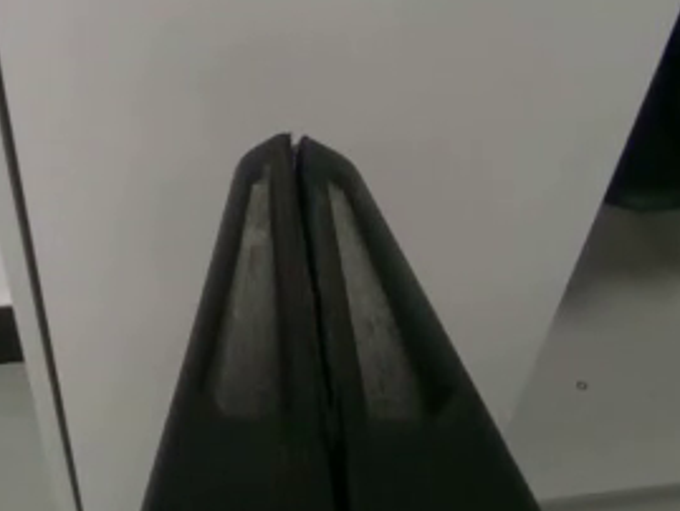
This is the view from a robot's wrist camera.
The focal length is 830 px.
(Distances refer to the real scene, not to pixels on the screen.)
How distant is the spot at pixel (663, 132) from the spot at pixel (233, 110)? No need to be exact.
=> approx 0.29 m
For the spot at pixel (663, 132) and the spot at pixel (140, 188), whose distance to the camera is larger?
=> the spot at pixel (663, 132)
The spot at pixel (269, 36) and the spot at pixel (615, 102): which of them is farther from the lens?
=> I think the spot at pixel (615, 102).
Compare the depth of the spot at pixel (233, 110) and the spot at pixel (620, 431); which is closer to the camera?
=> The spot at pixel (233, 110) is the nearer one.
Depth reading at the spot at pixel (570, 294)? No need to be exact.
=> The depth is 0.68 m.
